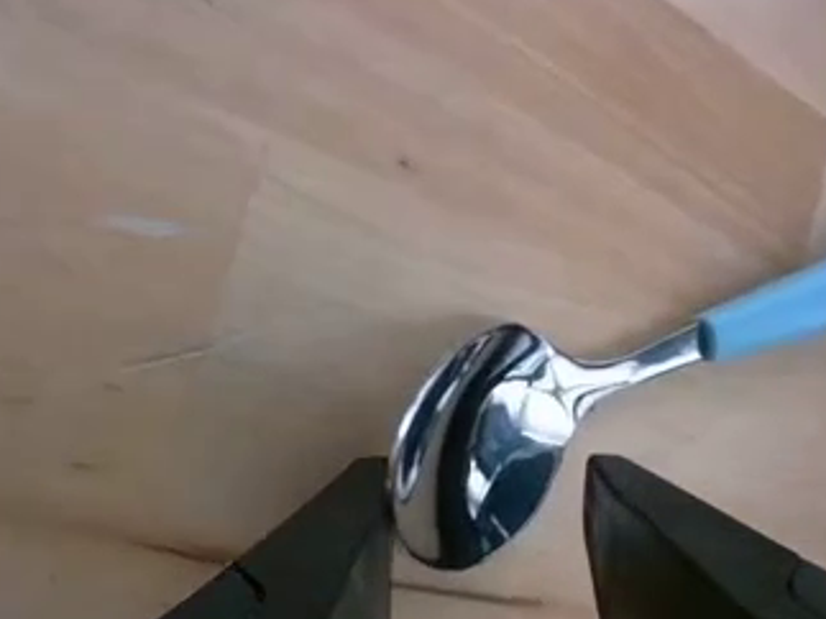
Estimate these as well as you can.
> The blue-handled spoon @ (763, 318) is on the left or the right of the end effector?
right
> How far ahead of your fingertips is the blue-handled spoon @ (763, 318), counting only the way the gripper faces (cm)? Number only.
5.1
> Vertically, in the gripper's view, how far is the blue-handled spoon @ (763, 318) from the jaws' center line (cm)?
up 1.0
